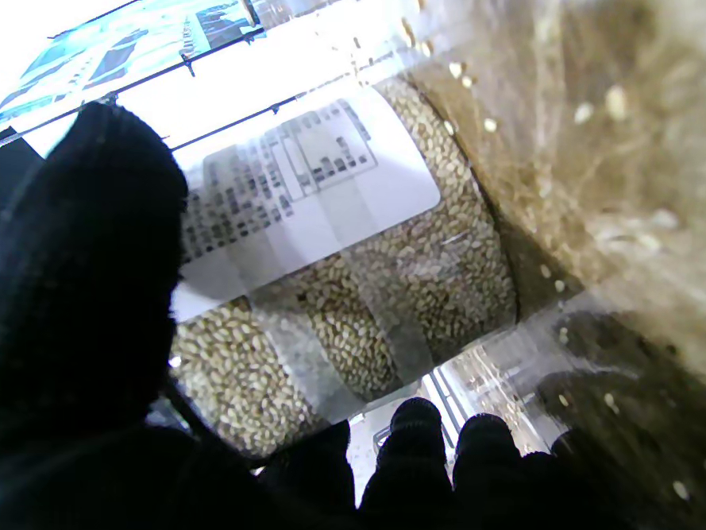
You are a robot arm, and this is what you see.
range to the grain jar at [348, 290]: 0.09 m
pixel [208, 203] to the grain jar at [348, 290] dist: 0.04 m
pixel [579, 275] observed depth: 0.07 m
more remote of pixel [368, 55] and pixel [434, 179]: pixel [368, 55]
